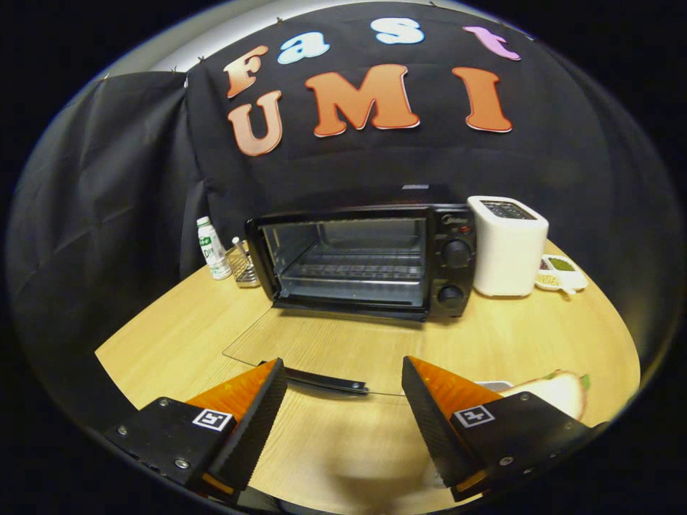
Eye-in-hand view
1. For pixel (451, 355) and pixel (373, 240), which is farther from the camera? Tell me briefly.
Comparing pixel (373, 240) and pixel (451, 355), the more distant object is pixel (373, 240).
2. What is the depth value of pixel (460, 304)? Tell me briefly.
From the lens, pixel (460, 304) is about 28.7 cm away.
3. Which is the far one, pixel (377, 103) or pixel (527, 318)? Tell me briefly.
Of pixel (377, 103) and pixel (527, 318), the more distant from the viewpoint is pixel (377, 103).
